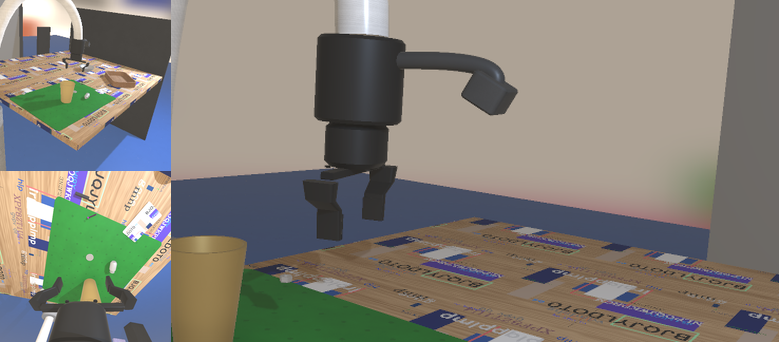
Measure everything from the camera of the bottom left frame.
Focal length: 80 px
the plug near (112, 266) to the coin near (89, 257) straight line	3 inches
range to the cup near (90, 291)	9 inches
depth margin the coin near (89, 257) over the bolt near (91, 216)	2 inches
